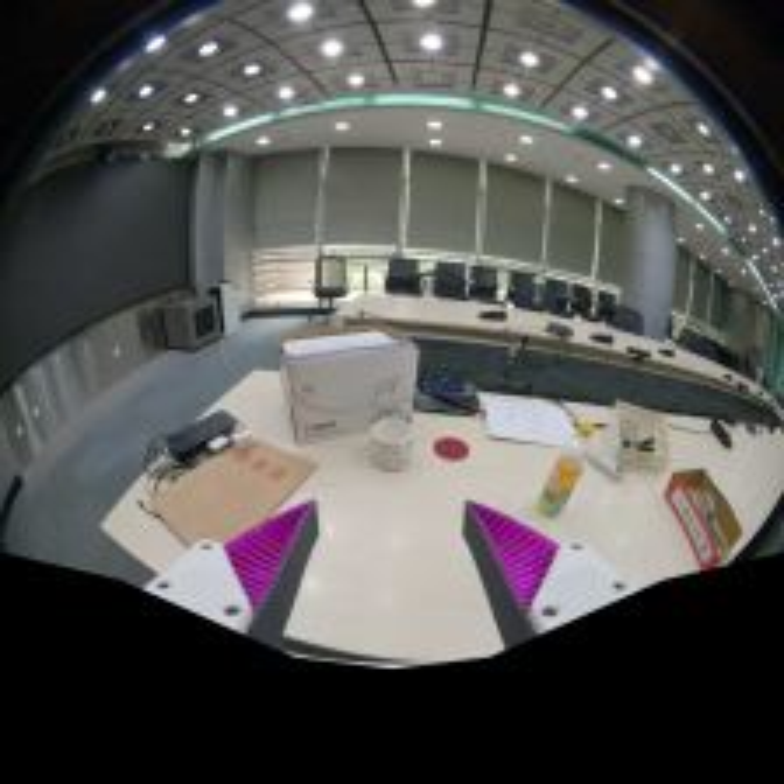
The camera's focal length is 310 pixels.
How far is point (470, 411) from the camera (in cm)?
88.3
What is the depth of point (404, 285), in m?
4.538
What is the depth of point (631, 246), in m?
3.160
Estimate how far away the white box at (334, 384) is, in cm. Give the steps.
Actual size: about 31.9 cm
Opposite edges: (284, 392), (416, 373)
Size in pixels = sqrt((416 - 284)^2 + (392 - 373)^2) = 133 px
Depth = focal length * actual size / size in pixels = 310 * 31.9 / 133 = 74.4 cm
